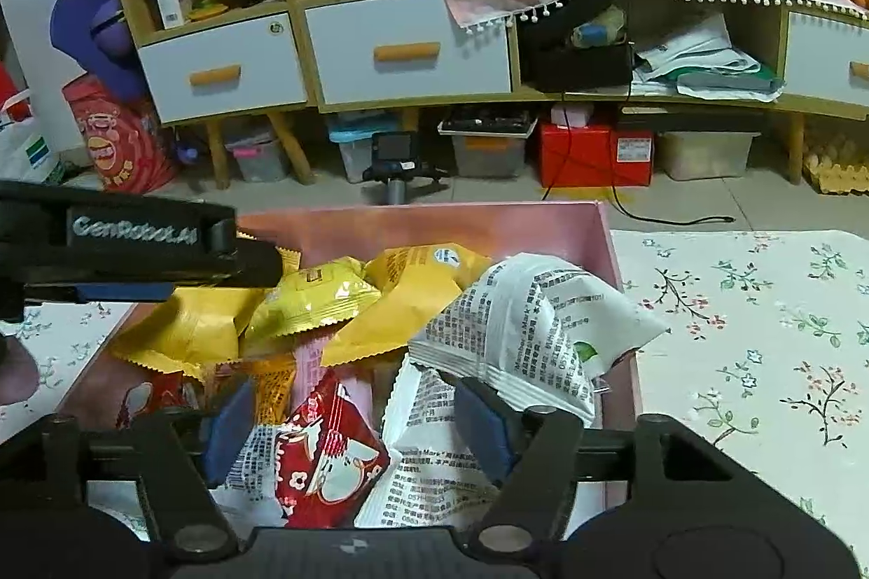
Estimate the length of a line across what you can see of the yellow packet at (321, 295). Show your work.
Physical size ≈ 5.6 cm
Opposite edges: (253, 317), (365, 282)
Size in pixels = sqrt((365 - 253)^2 + (317 - 282)^2) = 117 px
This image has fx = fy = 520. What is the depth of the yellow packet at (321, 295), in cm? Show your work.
Depth = focal length * physical size / size in pixels = 520 * 5.6 / 117 = 24.9 cm
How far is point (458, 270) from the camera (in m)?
0.234
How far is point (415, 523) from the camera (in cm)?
15.6
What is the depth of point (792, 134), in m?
0.776
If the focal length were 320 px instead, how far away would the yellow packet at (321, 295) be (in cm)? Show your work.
Depth = focal length * physical size / size in pixels = 320 * 5.6 / 117 = 15.3 cm
